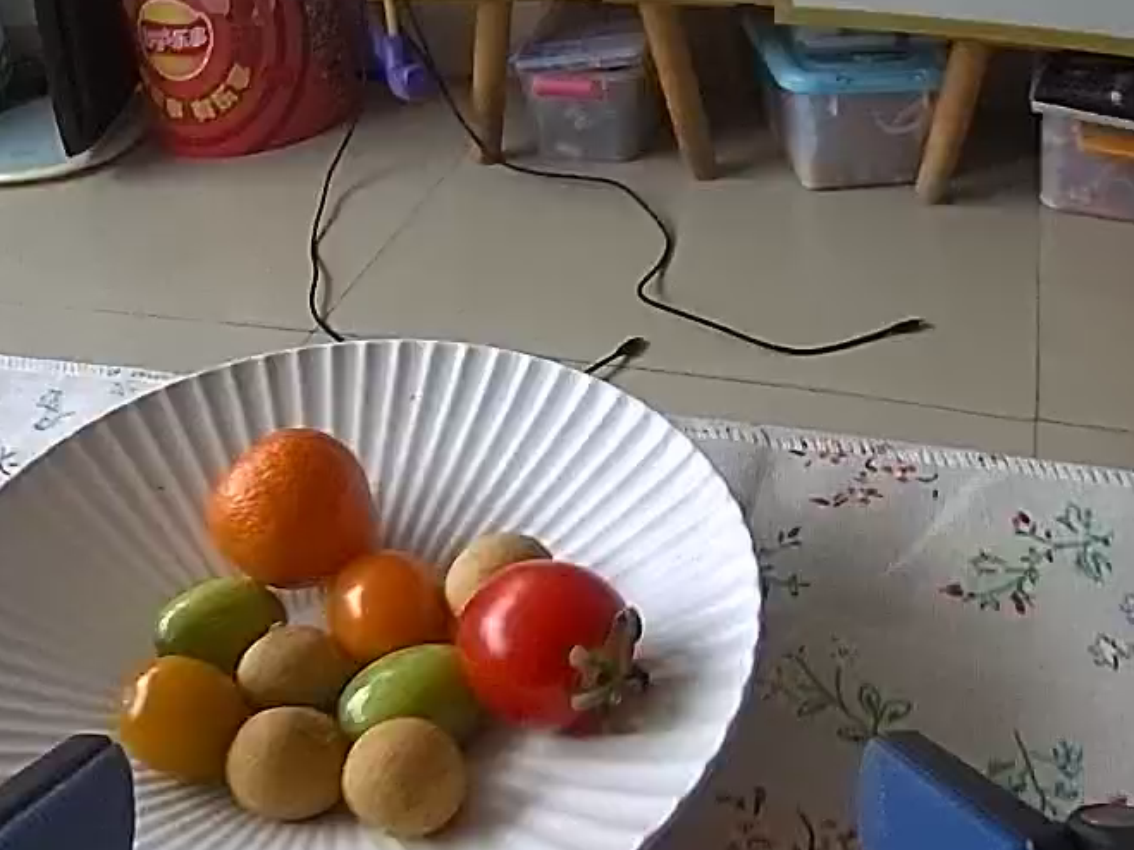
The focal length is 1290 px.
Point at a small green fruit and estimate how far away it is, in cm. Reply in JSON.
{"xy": [205, 622], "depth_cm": 30.2}
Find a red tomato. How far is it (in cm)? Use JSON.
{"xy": [549, 637], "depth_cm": 26.0}
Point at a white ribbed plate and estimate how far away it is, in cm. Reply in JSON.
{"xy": [23, 630], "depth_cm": 30.9}
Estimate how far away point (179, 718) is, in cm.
27.9
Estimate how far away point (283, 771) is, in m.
0.271
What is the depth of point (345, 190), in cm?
126.1
